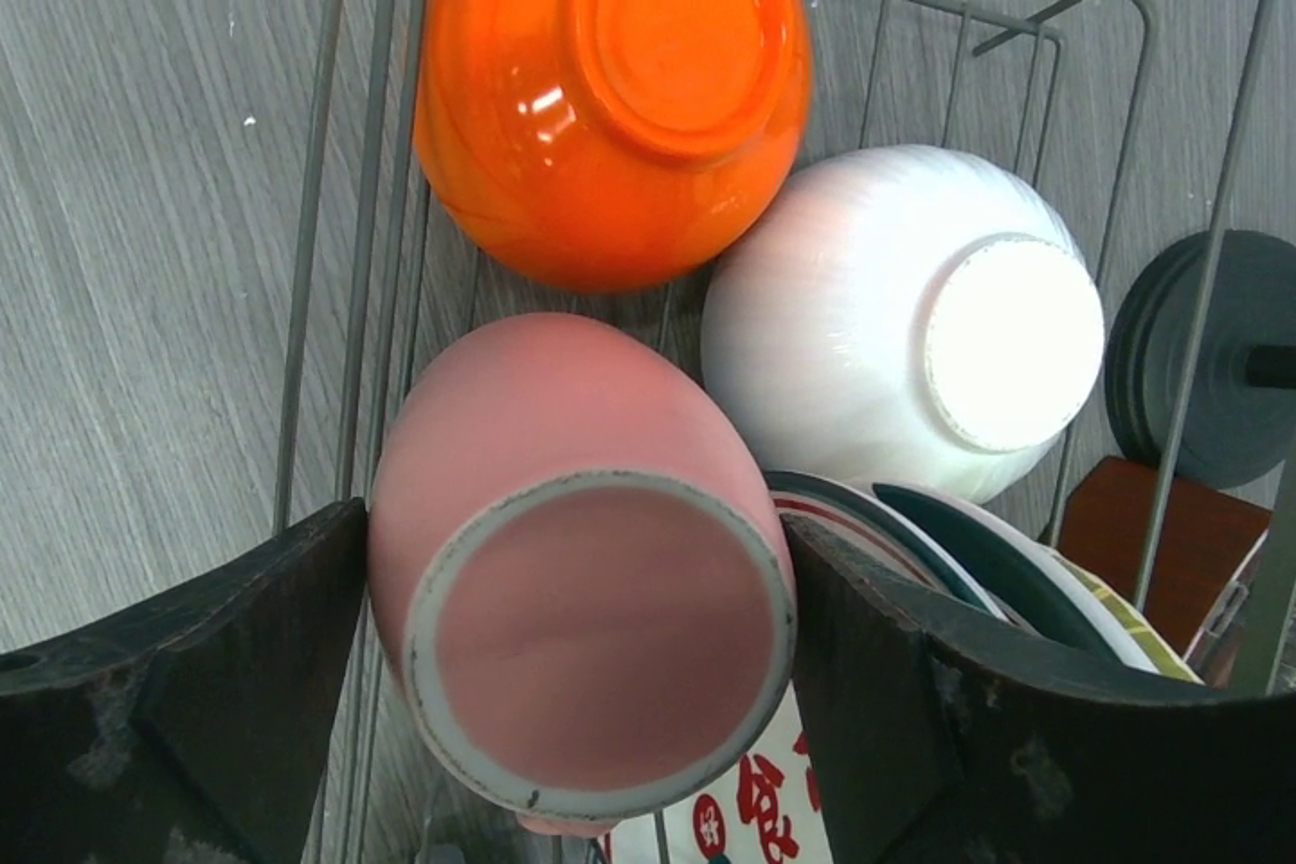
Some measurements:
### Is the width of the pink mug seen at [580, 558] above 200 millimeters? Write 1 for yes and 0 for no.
0

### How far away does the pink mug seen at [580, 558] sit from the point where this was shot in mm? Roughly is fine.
109

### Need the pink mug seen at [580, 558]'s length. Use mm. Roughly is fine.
90

